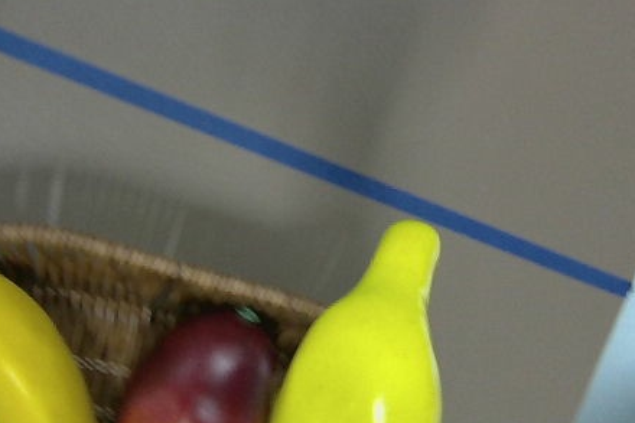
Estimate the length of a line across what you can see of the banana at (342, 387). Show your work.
Physical span ≈ 3.7 cm
Endpoints: (283, 380), (440, 400)
Span in pixels = √((440 - 283)² + (400 - 380)²) = 158 px
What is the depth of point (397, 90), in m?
0.353
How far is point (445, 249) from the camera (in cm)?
36.0
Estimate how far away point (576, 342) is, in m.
0.369
